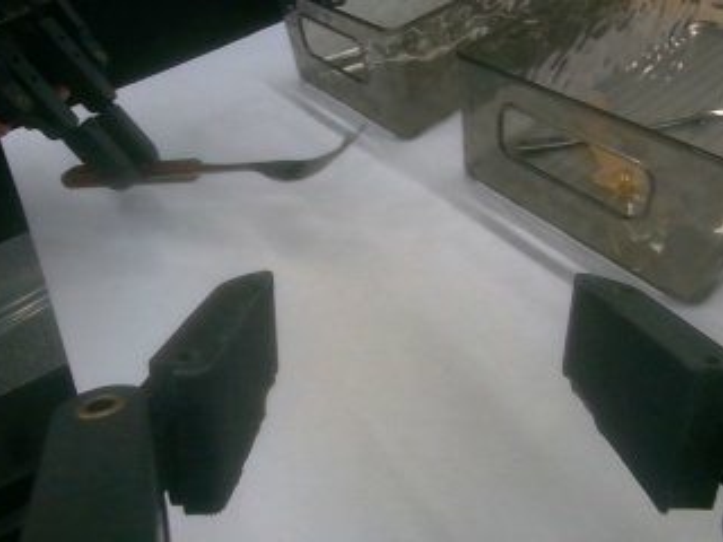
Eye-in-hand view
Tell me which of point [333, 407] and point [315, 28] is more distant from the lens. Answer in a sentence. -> It's point [315, 28].
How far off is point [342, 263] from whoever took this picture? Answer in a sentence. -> That's 27.0 cm.
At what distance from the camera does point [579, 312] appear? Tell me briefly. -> Estimated at 9.4 cm.
